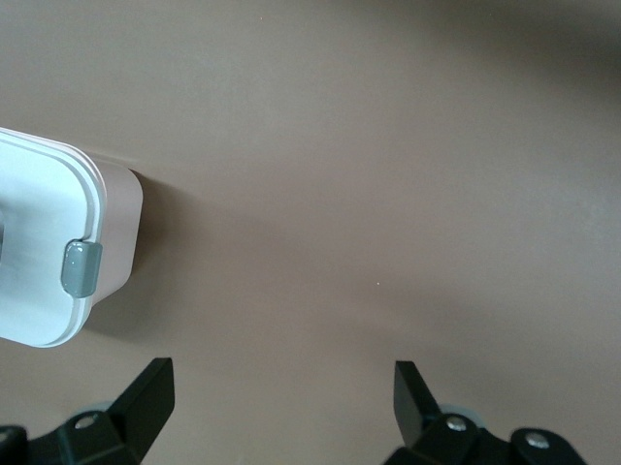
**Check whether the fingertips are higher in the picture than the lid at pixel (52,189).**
No.

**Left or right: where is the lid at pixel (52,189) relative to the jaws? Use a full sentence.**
With respect to the fingers, the lid at pixel (52,189) is located on the left.

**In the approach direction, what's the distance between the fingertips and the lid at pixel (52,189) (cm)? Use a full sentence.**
The fingertips would come level with the lid at pixel (52,189) after a forward move of 22 centimeters.

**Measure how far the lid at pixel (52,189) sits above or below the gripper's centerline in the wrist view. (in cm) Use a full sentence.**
The gripper-frame vertical offset from the gripper line to the lid at pixel (52,189) comes out to 8 centimeters up.

